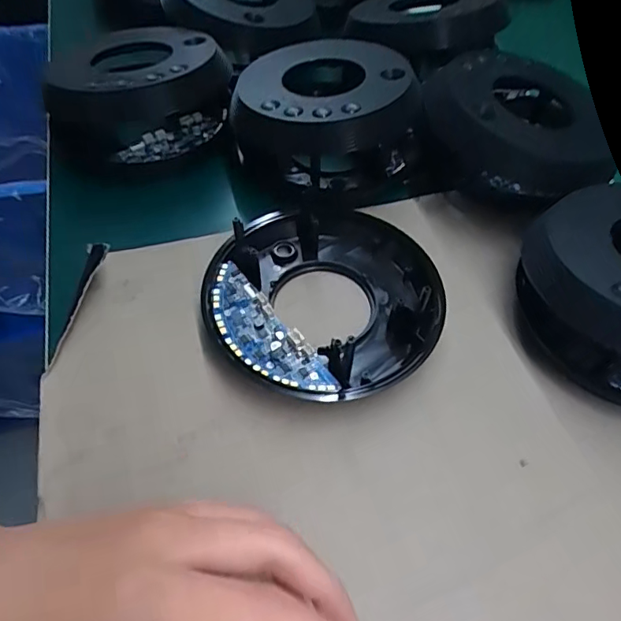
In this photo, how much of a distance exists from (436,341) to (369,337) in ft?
0.12

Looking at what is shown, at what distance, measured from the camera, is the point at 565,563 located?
0.22 meters

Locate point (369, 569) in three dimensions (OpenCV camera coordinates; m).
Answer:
(0.025, 0.109, 0.217)

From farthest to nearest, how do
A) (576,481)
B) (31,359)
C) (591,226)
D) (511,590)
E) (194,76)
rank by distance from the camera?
(31,359) > (194,76) > (591,226) > (576,481) > (511,590)

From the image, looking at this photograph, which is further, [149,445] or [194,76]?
[194,76]

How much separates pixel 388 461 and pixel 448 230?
6.52 inches

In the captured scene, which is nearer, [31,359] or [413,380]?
[413,380]

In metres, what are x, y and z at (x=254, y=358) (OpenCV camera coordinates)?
(-0.029, 0.025, 0.263)

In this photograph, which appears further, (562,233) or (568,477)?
(562,233)

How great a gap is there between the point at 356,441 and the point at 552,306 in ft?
0.39

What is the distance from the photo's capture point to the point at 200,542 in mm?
166

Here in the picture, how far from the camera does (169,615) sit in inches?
5.84

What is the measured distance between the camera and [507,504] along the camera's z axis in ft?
0.77

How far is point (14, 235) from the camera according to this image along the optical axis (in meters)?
0.65

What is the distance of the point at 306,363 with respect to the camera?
261 mm

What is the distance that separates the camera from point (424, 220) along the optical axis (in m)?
0.34

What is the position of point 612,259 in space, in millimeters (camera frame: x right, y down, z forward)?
(147, -25, 251)

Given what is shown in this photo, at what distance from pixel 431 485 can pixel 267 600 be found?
10.7 centimetres

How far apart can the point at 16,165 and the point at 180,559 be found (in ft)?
3.54

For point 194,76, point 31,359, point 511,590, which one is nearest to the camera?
point 511,590

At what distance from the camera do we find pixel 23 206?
24.31 inches

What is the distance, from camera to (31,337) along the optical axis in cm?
79.2
